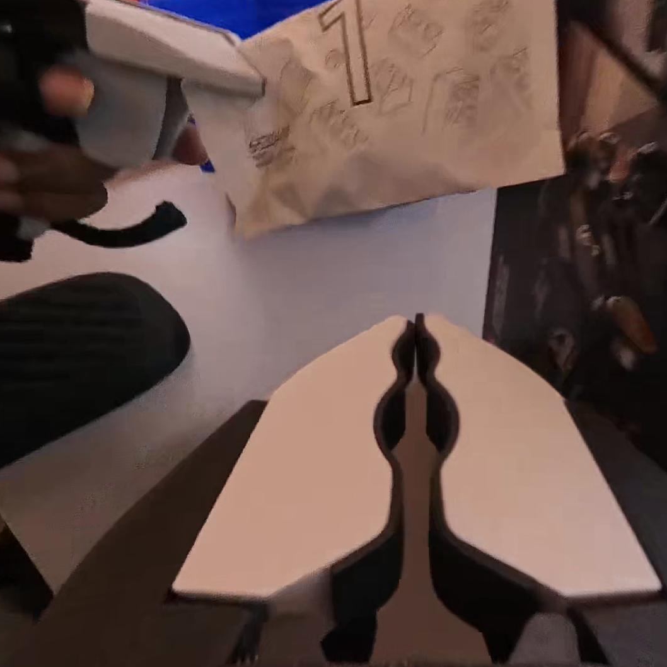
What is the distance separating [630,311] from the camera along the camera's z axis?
0.152 meters

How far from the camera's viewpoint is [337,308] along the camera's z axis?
356 mm

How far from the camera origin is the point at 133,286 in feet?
1.212

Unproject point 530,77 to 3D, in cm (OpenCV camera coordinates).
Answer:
(6.6, -8.4, 16.2)

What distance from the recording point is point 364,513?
73 mm

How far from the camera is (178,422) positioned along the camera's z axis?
295mm

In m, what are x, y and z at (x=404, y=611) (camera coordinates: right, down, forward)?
(0.030, 0.113, 0.200)

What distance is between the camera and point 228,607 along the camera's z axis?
64mm

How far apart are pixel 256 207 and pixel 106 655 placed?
0.175m

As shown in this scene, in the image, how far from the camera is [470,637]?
0.189 meters

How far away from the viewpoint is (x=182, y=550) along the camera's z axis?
0.238ft

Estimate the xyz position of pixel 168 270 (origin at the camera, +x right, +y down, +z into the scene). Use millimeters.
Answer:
(-119, -46, 413)

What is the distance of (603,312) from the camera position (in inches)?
6.59
